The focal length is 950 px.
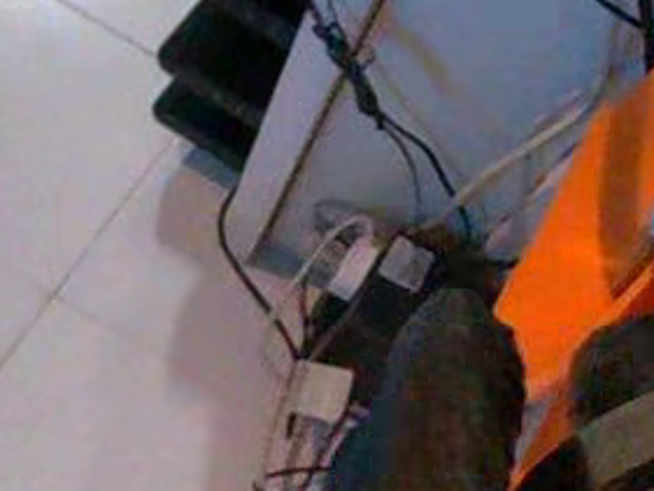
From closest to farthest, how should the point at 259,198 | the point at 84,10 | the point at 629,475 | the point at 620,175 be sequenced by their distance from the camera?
the point at 629,475 → the point at 620,175 → the point at 259,198 → the point at 84,10

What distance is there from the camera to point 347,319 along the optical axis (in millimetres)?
714

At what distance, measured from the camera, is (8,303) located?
0.845 metres

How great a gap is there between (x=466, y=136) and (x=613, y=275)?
0.224 meters

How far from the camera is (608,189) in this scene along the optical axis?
448mm

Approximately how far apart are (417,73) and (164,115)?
322 millimetres

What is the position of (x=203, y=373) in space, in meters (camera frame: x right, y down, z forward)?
(-0.107, 0.114, 0.856)

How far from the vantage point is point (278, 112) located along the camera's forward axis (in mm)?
705

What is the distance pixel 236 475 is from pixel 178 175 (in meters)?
0.292

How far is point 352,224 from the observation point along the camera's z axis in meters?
0.778

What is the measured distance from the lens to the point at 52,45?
3.132 ft

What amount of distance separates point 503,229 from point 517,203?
0.034 metres

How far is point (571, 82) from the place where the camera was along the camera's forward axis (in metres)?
0.541

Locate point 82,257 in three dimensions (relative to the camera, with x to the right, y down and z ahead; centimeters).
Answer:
(-21.4, 1.1, 87.5)

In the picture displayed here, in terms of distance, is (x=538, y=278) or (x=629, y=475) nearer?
(x=629, y=475)

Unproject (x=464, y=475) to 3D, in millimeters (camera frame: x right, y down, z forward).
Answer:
(10, 17, 66)

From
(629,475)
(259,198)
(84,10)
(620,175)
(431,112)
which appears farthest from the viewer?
(84,10)

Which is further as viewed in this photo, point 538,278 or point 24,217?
point 24,217

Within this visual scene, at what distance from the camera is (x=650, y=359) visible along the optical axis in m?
0.076

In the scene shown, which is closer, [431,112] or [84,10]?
[431,112]

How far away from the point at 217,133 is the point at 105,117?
0.143 meters

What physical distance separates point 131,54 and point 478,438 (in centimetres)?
94.5

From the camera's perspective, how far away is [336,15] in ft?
1.905
